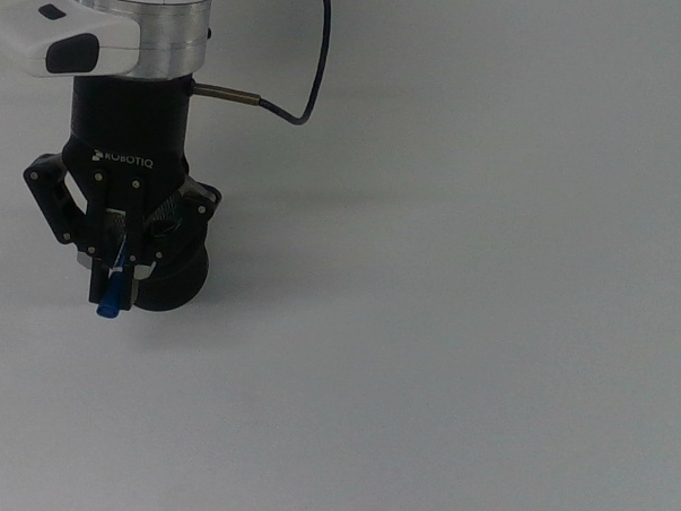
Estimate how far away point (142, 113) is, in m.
0.618
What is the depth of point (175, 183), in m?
0.658
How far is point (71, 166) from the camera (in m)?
0.664
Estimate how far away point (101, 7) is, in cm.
58.5
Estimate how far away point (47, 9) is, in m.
0.591
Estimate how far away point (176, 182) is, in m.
0.657
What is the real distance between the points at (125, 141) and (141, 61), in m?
0.056
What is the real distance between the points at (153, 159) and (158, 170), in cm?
0.8
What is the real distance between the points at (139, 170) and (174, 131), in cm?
4.0
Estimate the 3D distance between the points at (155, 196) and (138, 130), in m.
0.059
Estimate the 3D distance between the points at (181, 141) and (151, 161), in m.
0.023
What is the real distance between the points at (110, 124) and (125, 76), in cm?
3.2
